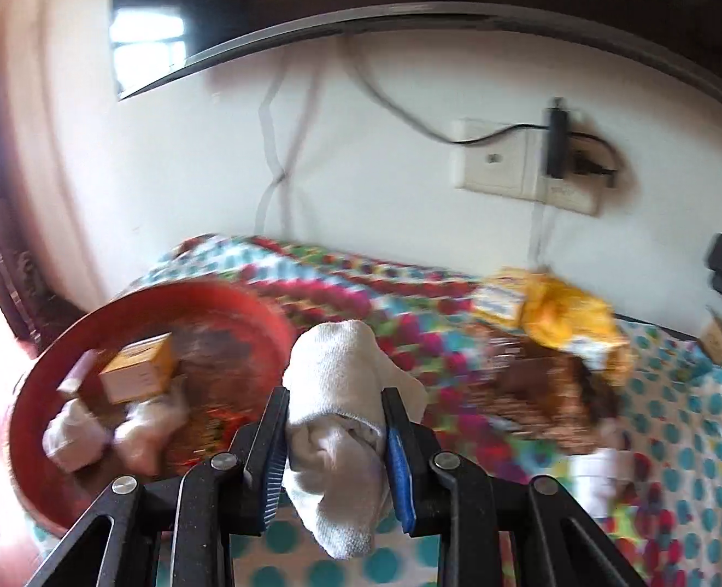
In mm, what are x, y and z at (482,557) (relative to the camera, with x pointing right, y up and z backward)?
(23, -46, -43)

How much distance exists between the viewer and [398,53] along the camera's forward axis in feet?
1.052

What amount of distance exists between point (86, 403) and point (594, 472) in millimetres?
444

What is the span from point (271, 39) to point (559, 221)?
0.383 m

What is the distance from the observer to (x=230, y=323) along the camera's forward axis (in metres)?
0.361

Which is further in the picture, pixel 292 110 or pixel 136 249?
pixel 136 249

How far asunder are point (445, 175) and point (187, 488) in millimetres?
399

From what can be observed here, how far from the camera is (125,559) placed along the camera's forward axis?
3.5 cm

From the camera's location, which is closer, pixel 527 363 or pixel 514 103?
pixel 527 363

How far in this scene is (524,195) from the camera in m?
0.348

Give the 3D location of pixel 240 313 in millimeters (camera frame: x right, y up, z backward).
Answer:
(-138, -23, -368)

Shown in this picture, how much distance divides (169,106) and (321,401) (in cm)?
63.3

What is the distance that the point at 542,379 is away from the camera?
0.201 m

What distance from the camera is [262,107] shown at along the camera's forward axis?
42.2 cm

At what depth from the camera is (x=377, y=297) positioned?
358 mm

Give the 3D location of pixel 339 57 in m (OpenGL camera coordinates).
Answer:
(-0.021, 0.297, -0.346)

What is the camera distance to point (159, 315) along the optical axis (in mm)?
371

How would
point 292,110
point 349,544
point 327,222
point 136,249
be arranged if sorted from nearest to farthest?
point 349,544 → point 292,110 → point 327,222 → point 136,249

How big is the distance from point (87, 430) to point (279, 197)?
41.4 centimetres

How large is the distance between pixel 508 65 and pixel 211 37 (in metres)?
0.337

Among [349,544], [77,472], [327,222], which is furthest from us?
[327,222]

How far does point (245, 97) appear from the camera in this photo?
1.382 ft

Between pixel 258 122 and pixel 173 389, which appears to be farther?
pixel 258 122
